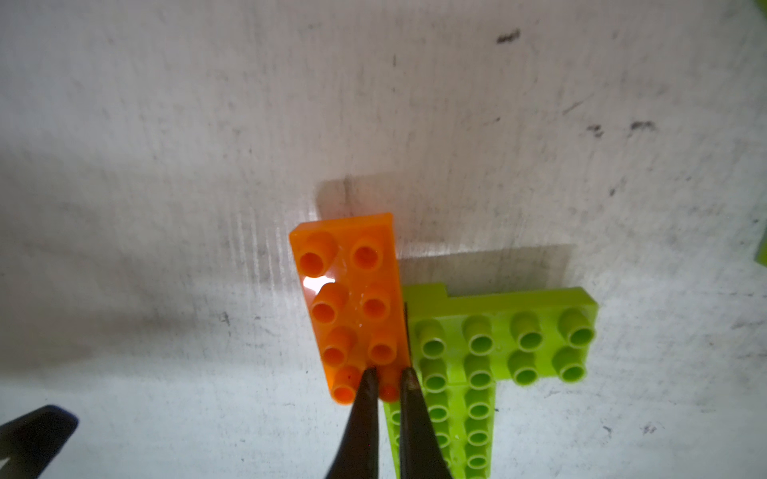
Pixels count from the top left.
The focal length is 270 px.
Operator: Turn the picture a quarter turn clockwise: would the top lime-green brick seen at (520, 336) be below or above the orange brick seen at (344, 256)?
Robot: below
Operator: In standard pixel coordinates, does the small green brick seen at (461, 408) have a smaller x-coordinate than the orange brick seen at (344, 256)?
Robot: no
